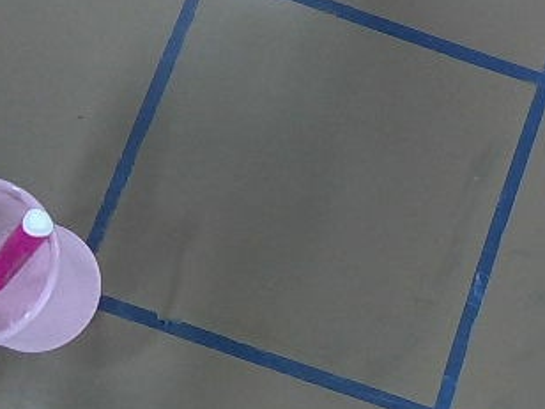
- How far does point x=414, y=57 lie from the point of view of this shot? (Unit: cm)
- 56.2 cm.
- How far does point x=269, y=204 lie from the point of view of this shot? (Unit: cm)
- 54.3 cm.
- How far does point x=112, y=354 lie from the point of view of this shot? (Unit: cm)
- 52.5 cm.
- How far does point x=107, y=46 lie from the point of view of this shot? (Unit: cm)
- 57.4 cm.
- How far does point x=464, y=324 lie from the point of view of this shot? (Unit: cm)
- 51.8 cm.
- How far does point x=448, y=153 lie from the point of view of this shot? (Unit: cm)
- 54.5 cm.
